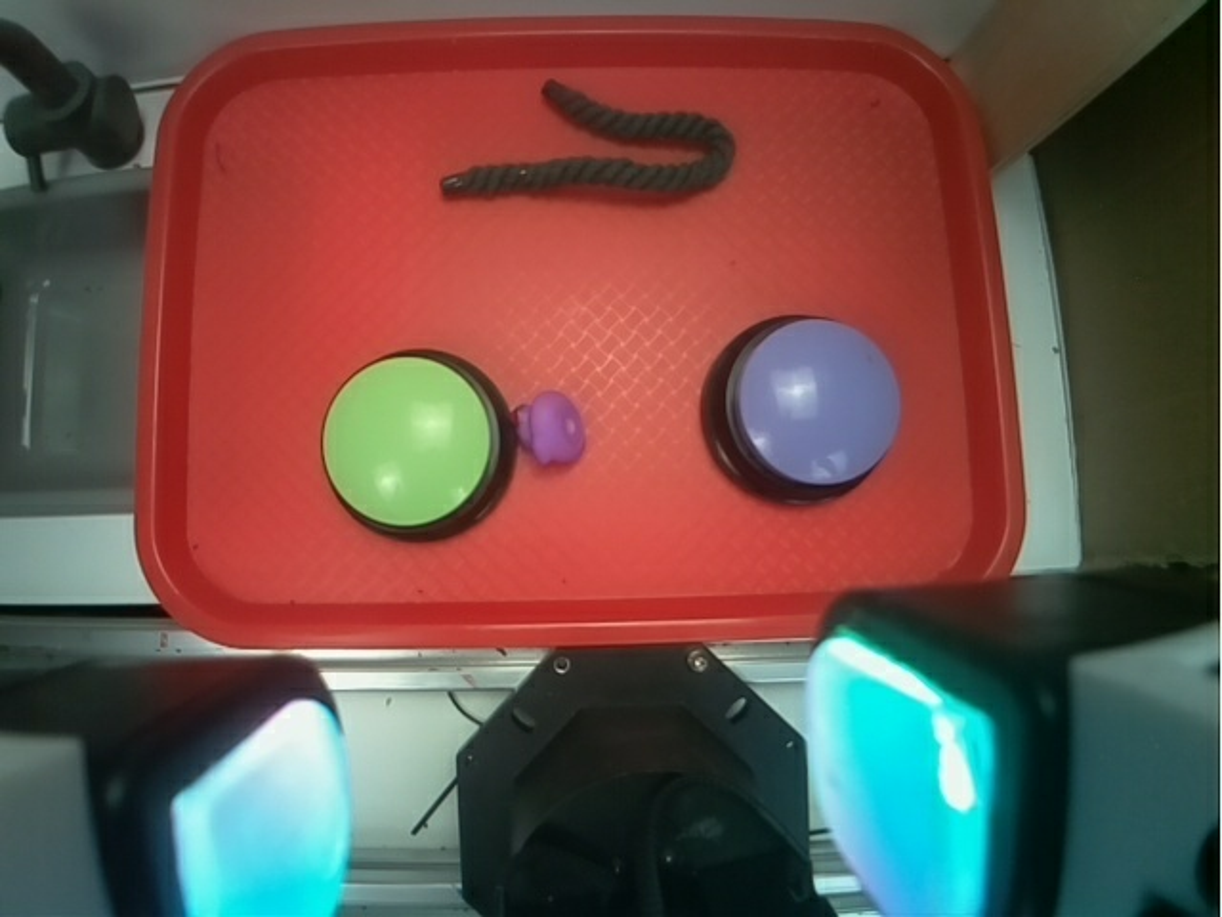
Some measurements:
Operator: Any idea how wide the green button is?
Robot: About 7 cm
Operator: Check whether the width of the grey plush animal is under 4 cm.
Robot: No grey plush animal visible
